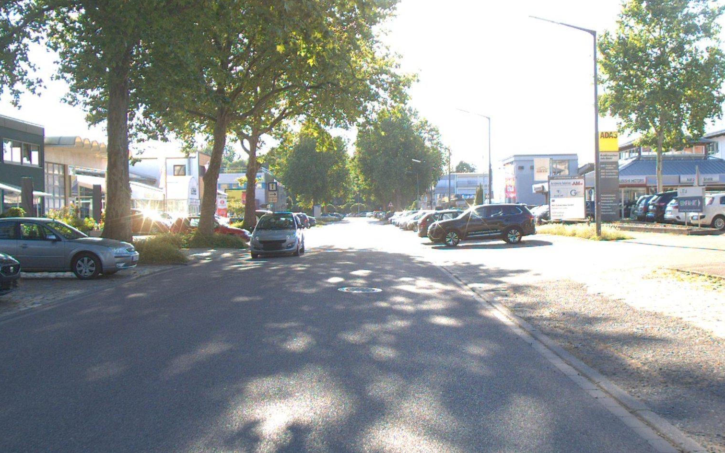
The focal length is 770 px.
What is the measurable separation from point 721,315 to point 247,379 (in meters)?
6.55

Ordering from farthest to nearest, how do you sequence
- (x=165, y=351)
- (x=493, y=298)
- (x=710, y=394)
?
(x=493, y=298)
(x=165, y=351)
(x=710, y=394)

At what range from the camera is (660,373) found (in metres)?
7.33

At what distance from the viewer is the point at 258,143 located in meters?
51.1

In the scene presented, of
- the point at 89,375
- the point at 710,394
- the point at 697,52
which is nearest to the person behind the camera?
the point at 710,394

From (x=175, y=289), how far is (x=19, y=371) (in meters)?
8.00

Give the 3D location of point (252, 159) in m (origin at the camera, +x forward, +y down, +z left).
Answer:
(50.79, -4.17, 7.18)

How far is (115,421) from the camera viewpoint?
5948 millimetres

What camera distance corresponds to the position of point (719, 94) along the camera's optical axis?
142 feet

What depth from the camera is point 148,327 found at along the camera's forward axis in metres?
11.0

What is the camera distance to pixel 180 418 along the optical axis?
19.3 feet

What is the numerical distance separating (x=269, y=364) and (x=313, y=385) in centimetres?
105

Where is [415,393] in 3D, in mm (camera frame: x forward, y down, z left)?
(6799, 1397, -469)

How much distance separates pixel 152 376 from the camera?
301 inches

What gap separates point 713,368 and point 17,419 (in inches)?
243

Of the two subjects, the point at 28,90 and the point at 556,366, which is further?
the point at 28,90

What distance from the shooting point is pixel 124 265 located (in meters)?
19.1

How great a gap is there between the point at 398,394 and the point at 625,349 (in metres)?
3.13

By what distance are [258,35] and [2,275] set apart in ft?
22.2

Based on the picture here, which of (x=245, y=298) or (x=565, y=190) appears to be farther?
(x=565, y=190)

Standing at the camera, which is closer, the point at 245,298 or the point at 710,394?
the point at 710,394

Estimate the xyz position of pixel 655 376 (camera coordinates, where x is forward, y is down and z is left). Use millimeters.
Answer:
(7227, 1348, -2764)

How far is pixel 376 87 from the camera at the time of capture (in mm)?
36579
